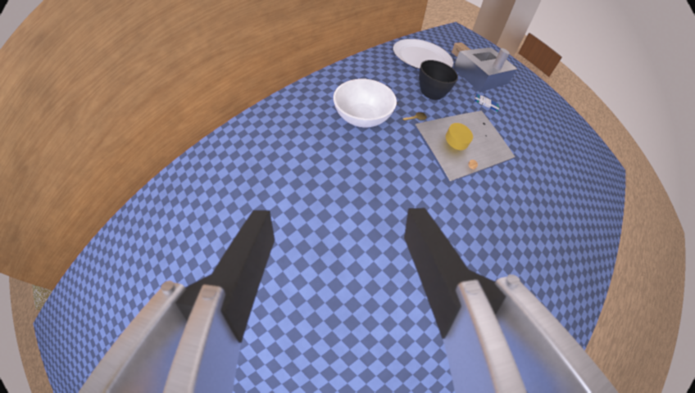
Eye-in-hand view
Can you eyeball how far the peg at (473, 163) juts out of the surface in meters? 0.006 meters
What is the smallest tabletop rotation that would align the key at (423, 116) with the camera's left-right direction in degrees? 18°
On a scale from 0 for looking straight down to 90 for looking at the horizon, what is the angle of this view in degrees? 25°
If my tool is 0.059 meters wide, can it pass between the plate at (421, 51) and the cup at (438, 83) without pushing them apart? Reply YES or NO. NO
